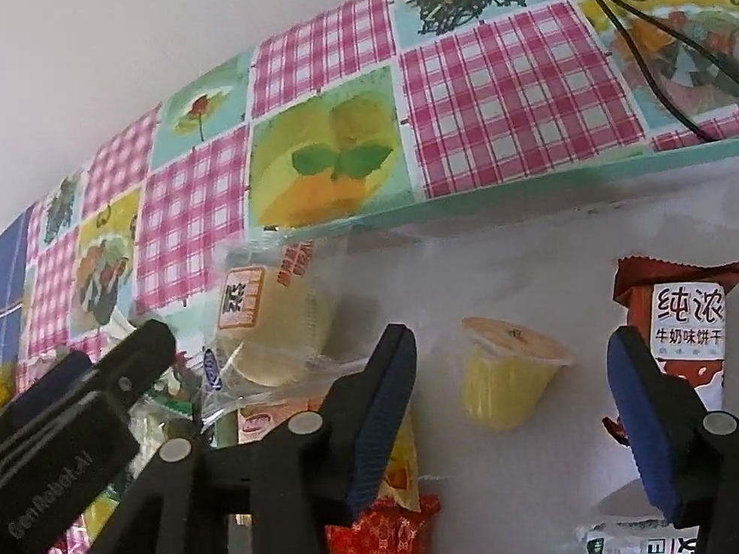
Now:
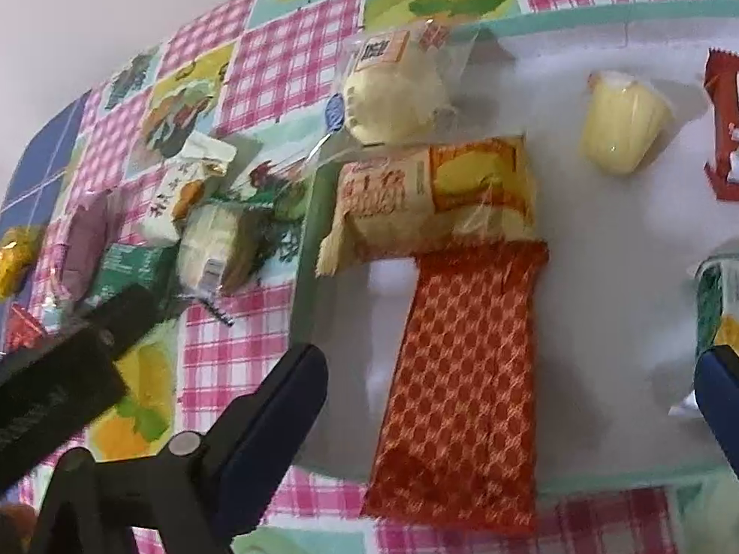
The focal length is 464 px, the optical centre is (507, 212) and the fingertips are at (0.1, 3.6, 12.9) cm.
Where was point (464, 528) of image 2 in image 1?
out of view
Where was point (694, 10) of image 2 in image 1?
[607, 174]
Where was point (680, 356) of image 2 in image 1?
out of view
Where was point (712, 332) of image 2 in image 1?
out of view
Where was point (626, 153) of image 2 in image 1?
[509, 414]
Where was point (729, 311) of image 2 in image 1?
out of view
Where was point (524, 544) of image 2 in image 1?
out of view
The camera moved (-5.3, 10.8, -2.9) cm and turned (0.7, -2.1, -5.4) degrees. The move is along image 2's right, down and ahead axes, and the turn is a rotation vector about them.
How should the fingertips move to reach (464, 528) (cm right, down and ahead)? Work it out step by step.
In image 1: out of view, so can't triangulate
Depth ≈ 12.6 cm
Right of the camera ≈ -1.4 cm
Down from the camera ≈ 10.3 cm
Offset = (right, down, depth) - fingertips = (-1.4, 10.3, 12.6) - (0.1, 3.6, 12.9) = (-1.5, 6.7, -0.3) cm
Would closing now pinch that exact spot? no
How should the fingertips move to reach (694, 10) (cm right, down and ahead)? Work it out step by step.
In image 1: (607, 174)
Lens distortion: too large to triangulate
Depth ≈ 23.7 cm
Right of the camera ≈ 10.9 cm
Down from the camera ≈ -11.8 cm
Offset = (right, down, depth) - fingertips = (10.9, -11.8, 23.7) - (0.1, 3.6, 12.9) = (10.8, -15.4, 10.8) cm
Would closing now pinch that exact spot? no
